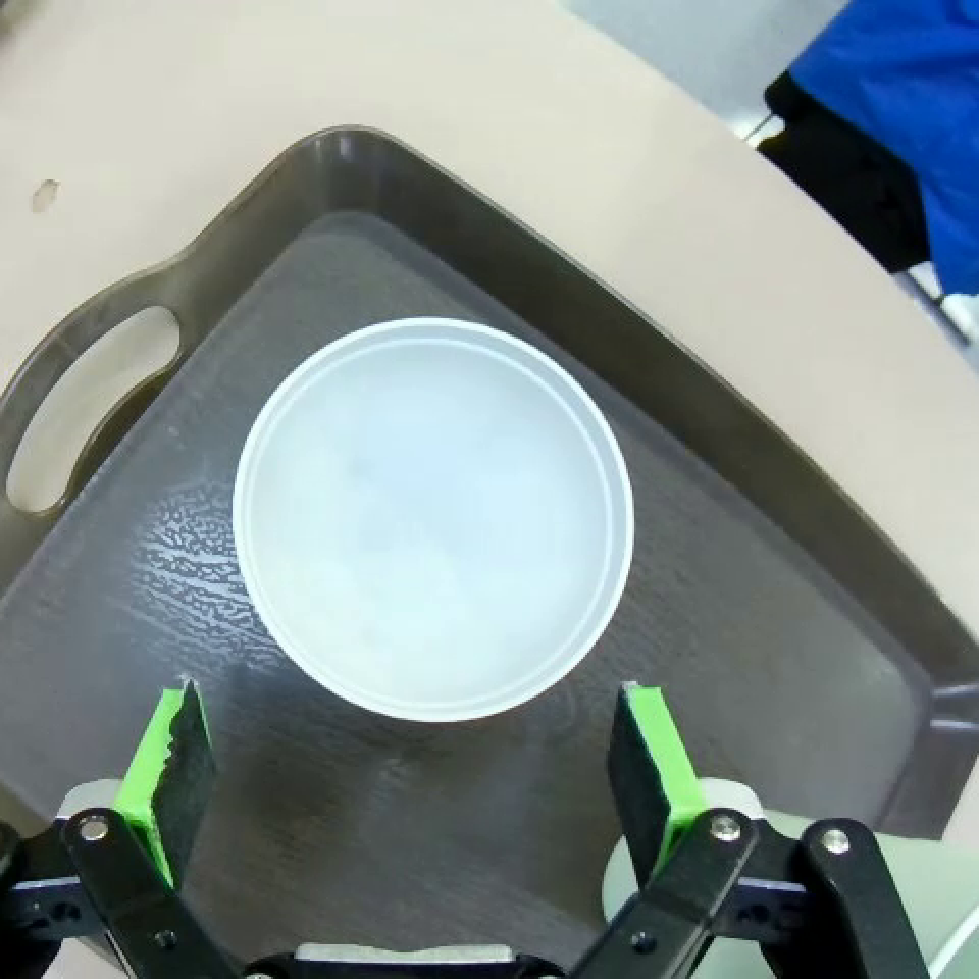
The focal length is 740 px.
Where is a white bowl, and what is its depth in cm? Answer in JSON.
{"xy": [433, 521], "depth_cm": 24.6}
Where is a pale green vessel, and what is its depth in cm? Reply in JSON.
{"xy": [973, 906], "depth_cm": 9.8}
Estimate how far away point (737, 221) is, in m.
0.302
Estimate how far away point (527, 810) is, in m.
0.243
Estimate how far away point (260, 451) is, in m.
0.198
